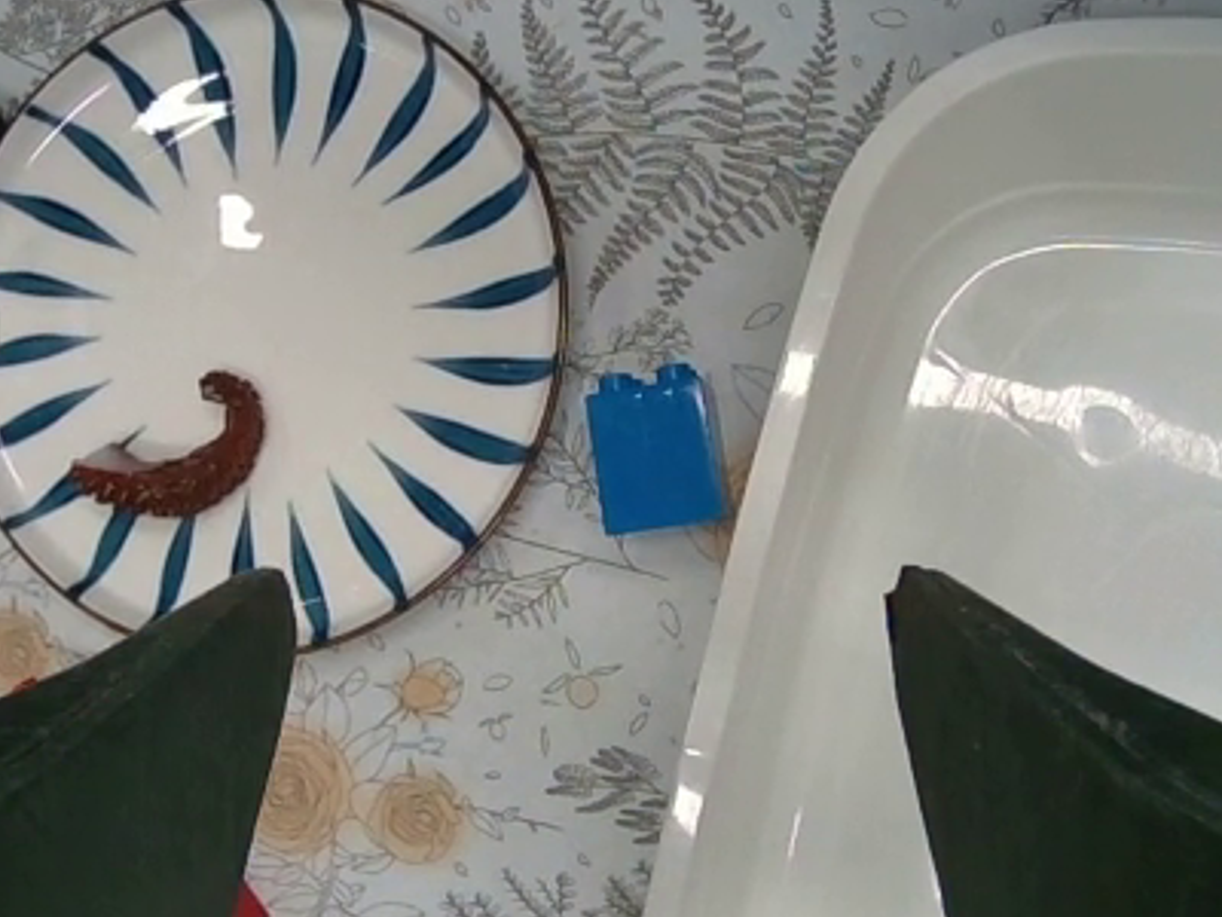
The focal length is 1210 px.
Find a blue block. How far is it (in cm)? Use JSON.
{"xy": [655, 456], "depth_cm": 31.6}
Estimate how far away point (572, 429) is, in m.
0.354
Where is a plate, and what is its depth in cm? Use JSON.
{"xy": [270, 184], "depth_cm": 36.9}
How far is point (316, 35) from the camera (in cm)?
36.5
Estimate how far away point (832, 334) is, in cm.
26.6
